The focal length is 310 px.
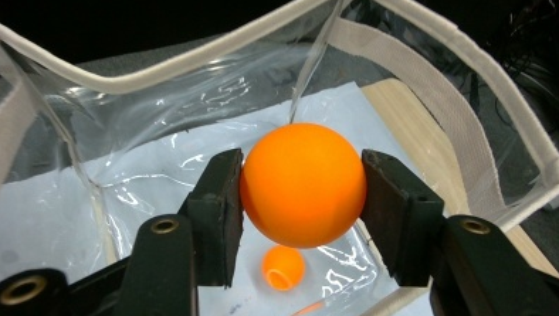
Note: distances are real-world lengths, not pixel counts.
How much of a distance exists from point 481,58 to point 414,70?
0.156ft

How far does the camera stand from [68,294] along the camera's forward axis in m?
0.058

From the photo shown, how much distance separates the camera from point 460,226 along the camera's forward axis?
65 millimetres

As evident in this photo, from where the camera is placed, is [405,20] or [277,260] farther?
[277,260]

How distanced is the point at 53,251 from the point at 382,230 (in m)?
0.320

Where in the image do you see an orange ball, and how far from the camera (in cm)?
(302, 184), 8.0 cm

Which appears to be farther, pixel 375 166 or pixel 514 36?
pixel 514 36

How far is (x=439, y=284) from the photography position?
68 millimetres

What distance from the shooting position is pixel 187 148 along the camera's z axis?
1.145 ft

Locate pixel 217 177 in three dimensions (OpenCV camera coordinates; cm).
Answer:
(-1.6, 0.5, 8.0)

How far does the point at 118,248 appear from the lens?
0.961ft

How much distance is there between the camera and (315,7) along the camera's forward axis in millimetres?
199

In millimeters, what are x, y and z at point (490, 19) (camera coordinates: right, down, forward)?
(844, -558, 1231)

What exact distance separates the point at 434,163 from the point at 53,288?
17.13 inches

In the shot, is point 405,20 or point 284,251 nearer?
point 405,20

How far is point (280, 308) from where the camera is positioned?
0.290 meters

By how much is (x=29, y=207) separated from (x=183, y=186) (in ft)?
0.486

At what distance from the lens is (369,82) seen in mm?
456
